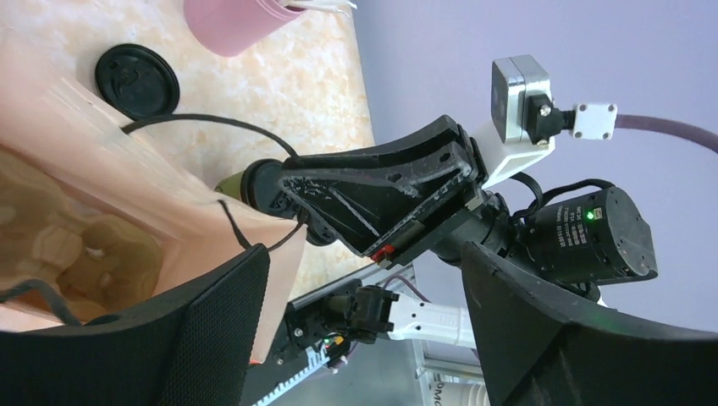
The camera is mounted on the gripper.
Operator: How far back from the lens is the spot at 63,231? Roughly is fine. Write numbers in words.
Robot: Thirty-four centimetres.
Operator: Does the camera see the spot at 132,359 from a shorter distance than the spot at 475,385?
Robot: Yes.
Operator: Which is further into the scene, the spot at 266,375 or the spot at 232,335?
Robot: The spot at 266,375.
